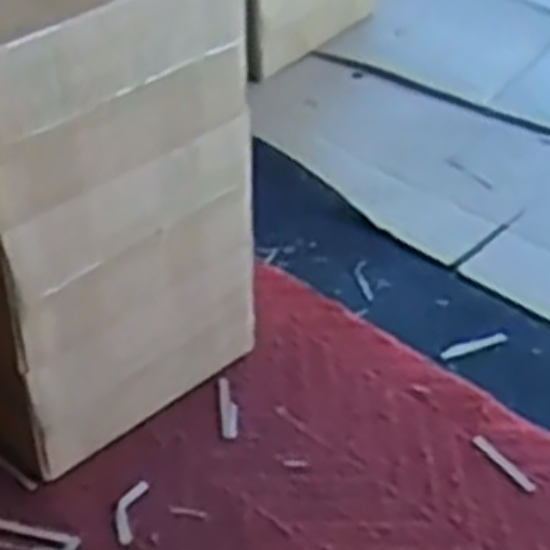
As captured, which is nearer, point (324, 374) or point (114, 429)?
point (114, 429)

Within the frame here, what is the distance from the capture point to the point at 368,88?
1.568 m

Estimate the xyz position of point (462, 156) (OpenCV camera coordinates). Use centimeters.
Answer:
(24.0, -15.2, 146.4)

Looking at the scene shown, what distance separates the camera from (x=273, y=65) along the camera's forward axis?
1.688 metres

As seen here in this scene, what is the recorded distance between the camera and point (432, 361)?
3.823ft

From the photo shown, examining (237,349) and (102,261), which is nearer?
(102,261)

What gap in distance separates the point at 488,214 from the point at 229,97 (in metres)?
0.503

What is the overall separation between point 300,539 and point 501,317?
37.3 centimetres

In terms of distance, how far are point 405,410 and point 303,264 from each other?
0.765 ft

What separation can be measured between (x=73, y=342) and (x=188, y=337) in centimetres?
14.2

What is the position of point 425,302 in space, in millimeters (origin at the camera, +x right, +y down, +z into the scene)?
(161, 28, 1234)

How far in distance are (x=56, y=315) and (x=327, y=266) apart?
1.416ft

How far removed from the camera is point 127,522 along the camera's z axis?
0.990 meters

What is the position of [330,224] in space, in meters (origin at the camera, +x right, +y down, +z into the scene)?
(0.068, -0.062, 1.384)

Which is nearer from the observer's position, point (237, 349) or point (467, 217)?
point (237, 349)

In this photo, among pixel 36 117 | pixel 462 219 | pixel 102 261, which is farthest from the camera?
pixel 462 219

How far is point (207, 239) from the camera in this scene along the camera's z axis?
102.2cm

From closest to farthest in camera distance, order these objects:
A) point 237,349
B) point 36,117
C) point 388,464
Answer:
point 36,117 < point 388,464 < point 237,349

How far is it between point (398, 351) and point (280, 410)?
0.503 feet

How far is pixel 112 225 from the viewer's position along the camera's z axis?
0.914 metres

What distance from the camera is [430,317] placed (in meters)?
1.211

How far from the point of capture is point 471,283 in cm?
127.5

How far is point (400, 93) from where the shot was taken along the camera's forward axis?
1535 millimetres
